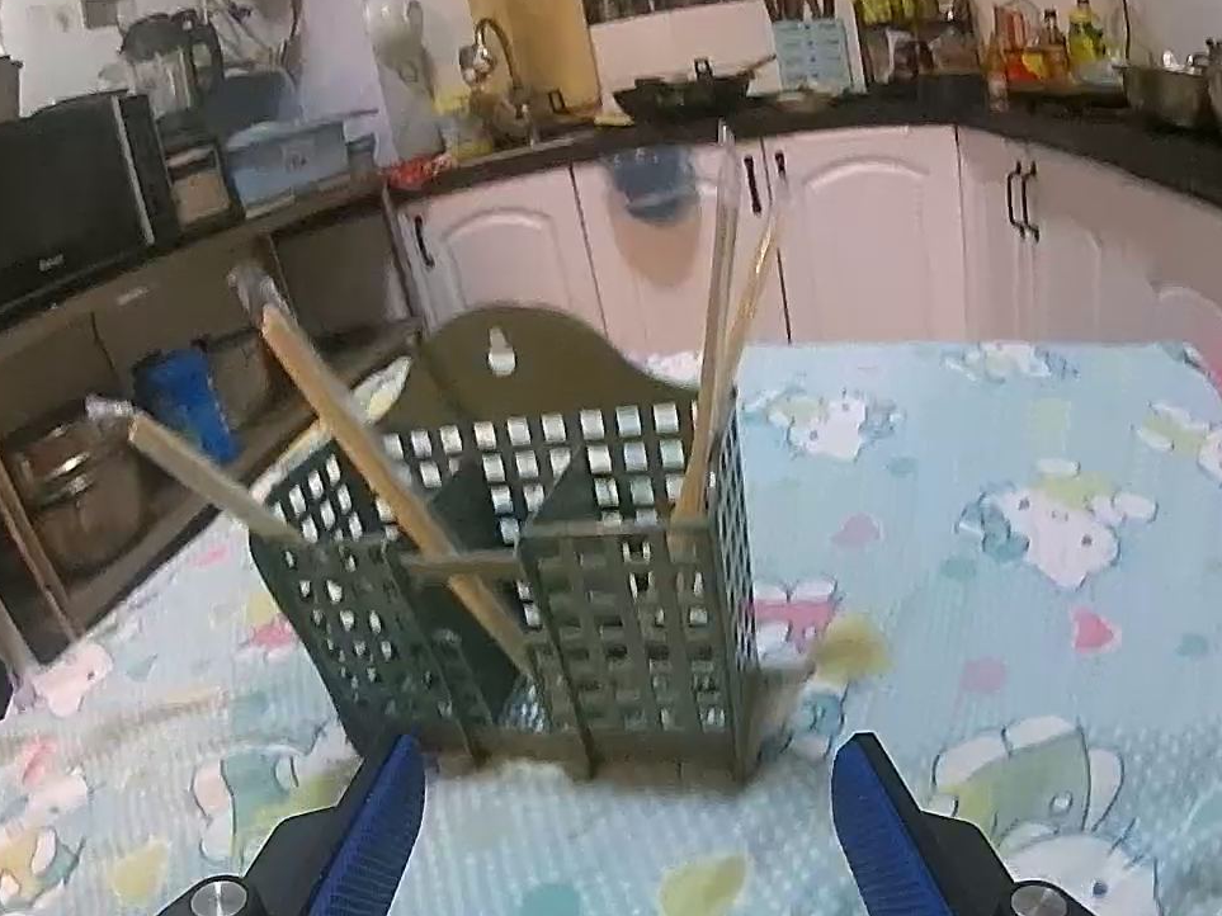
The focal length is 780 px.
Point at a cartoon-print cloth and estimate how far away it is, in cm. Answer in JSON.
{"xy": [1067, 575], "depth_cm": 32.6}
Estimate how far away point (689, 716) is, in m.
0.269
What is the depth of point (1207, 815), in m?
0.198
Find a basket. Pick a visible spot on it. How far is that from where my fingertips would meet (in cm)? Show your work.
Where the fingertips would meet: pixel (636, 768), depth: about 12.9 cm
Basket: pixel (546, 449), depth: about 30.3 cm
Ahead = object depth - fingertip depth = 30.3 - 12.9 = 17.4 cm
Right of the fingertips: about -3.4 cm
Down from the fingertips: about -7.7 cm
Distance = sqrt(ahead^2 + right^2 + down^2) = sqrt(17.4^2 + (-3.4)^2 + (-7.7)^2) = 19.3 cm
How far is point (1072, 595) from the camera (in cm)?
31.4
